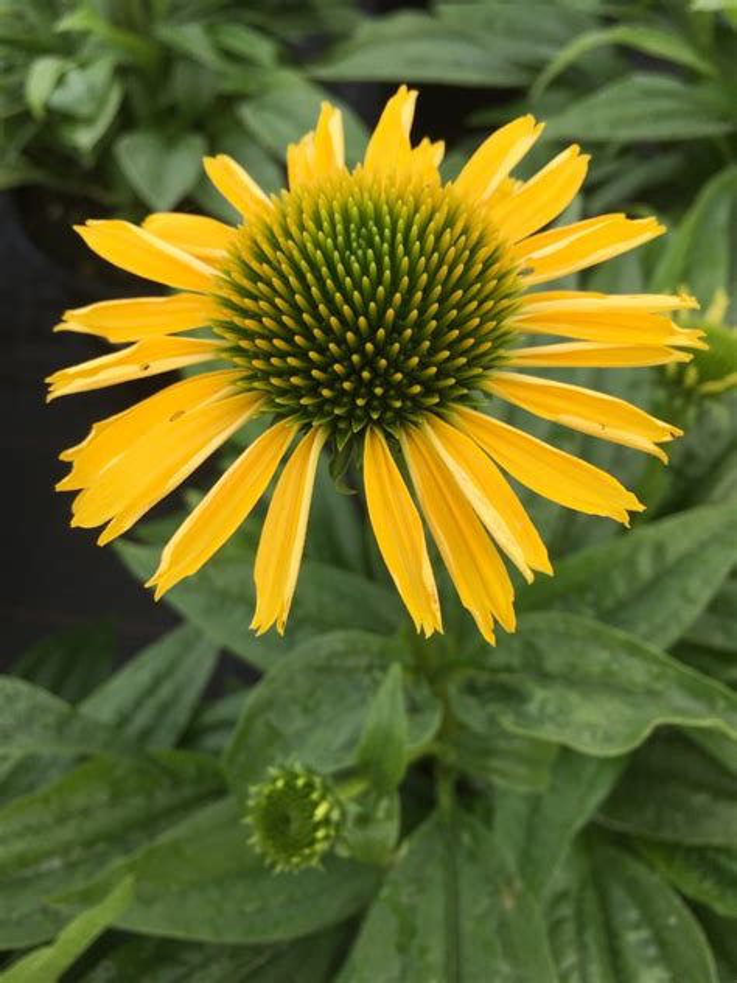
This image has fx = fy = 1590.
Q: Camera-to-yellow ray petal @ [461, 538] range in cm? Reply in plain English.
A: Its depth is about 21.2 cm.
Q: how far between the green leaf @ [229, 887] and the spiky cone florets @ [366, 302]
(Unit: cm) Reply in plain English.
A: Looks like 10.8 cm.
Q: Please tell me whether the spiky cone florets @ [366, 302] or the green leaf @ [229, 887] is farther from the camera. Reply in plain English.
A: The green leaf is further away.
